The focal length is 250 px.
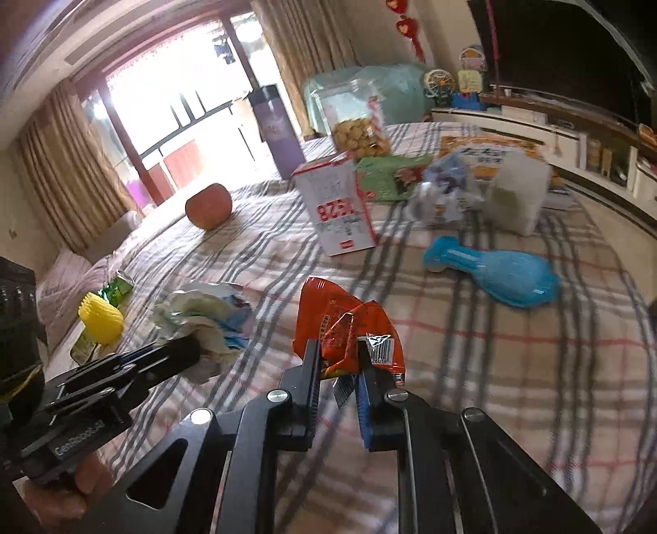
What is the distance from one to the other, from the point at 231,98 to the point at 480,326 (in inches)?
154.57

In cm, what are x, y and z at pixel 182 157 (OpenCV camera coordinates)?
(-208.4, -170.8, 272.9)

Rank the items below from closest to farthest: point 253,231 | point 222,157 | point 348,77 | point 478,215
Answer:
1. point 478,215
2. point 253,231
3. point 348,77
4. point 222,157

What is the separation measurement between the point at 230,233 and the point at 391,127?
45.7 cm

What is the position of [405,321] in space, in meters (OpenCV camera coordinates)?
(0.047, 0.026, 0.161)

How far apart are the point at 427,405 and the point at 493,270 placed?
11.5 cm

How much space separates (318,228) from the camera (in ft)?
0.703

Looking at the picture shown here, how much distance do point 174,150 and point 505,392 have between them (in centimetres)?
387.5

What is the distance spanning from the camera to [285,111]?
0.386m

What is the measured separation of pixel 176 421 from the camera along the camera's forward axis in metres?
0.159

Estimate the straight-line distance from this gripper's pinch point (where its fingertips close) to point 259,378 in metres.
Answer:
0.076

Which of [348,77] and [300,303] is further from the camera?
[348,77]

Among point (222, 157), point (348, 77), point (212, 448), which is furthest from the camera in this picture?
point (222, 157)

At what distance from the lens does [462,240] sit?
18.8 cm

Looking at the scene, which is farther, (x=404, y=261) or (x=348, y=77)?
(x=348, y=77)

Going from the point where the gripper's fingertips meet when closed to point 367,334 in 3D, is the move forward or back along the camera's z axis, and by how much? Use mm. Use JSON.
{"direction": "back", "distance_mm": 19}

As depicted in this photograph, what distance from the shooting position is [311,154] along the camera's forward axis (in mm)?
553

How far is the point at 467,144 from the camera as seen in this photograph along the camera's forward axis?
0.281 meters

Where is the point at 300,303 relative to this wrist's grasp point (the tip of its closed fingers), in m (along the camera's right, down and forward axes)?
(-0.020, -0.024, 0.018)

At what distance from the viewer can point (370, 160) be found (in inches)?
10.73

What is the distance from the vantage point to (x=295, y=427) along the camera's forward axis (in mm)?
68

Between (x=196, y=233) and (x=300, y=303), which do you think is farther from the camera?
(x=196, y=233)

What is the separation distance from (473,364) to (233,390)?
0.167 meters

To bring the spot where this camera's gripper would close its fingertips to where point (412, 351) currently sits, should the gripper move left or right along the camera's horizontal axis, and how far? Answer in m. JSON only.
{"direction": "right", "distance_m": 0.047}

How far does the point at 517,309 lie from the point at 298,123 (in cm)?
252.4

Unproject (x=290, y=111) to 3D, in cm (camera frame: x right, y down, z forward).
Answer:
(-41.5, -164.6, 201.5)

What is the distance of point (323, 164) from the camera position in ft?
0.591
